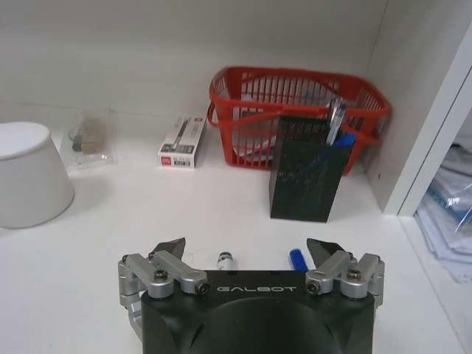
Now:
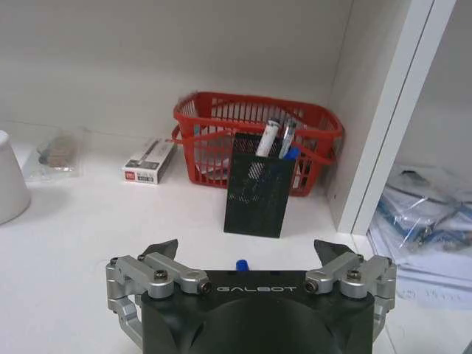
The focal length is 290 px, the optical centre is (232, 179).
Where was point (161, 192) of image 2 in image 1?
[198, 176]
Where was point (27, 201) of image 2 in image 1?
[72, 195]
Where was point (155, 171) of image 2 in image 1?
[191, 155]
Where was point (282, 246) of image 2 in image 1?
[328, 231]
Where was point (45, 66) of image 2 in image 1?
[65, 46]
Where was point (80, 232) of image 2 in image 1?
[128, 224]
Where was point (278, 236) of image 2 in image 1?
[325, 220]
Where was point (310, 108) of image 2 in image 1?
[347, 79]
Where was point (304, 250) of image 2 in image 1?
[350, 235]
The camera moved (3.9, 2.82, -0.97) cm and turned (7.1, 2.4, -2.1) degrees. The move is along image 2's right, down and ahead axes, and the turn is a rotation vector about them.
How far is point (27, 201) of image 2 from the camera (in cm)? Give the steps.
In image 1: (72, 195)
Lens distortion: small
Without the rotation = (72, 195) rotated by (-7.1, -2.4, 2.1) degrees = (52, 226)
Parallax in x = 52 − 27 = 25 px
Pixels from centre = 52 − 232 = -180 px
Depth = (focal length × move right − pixels from centre × move ahead) ÷ parallax = (290 × 3.9 − (-180) × (-0.97)) ÷ 25 = (1131 − 174.6) ÷ 25 = 956.4 ÷ 25 = 38.3 cm
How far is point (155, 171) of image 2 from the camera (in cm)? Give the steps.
In image 1: (191, 155)
Lens distortion: small
Without the rotation = (191, 155) rotated by (-7.1, -2.4, 2.1) degrees = (179, 189)
Parallax in x = 179 − 155 = 24 px
Pixels from centre = 179 − 232 = -53 px
Depth = (focal length × move right − pixels from centre × move ahead) ÷ parallax = (290 × 3.9 − (-53) × (-0.97)) ÷ 24 = (1131 − 51.41) ÷ 24 = 1079.59 ÷ 24 = 45.0 cm
